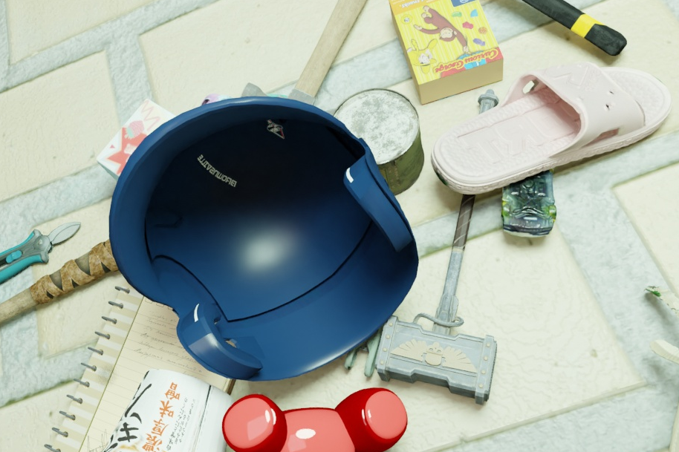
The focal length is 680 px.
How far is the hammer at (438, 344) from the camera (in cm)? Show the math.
Edge pixels: (466, 194), (436, 385)
True span across the view ≈ 18.7 cm
Span in the image = √((466 − 436)² + (385 − 194)²) = 193 px
Depth = focal length × true span / span in the image = 680 × 18.7 / 193 = 65.9 cm
